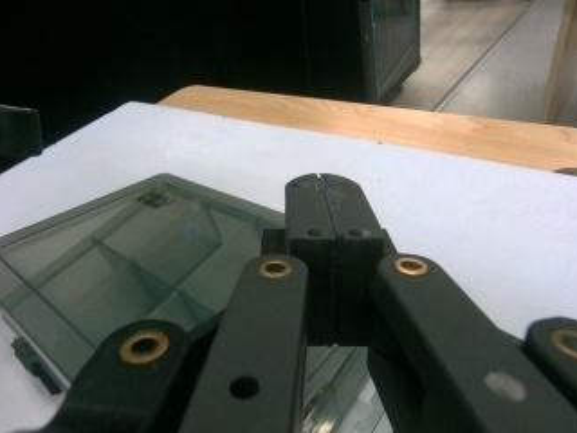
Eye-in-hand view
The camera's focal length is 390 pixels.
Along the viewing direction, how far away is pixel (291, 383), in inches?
It's roughly 1.9 inches from the lens.
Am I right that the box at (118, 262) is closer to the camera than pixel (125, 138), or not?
Yes.
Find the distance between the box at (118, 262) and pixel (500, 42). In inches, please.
Estimated: 98.6 inches.
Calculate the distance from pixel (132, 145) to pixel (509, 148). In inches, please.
About 15.4 inches.
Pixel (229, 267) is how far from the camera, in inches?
I'd say 8.6 inches.
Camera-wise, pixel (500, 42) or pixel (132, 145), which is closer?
Pixel (132, 145) is nearer.
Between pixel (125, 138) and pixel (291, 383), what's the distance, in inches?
It comes to 19.1 inches.
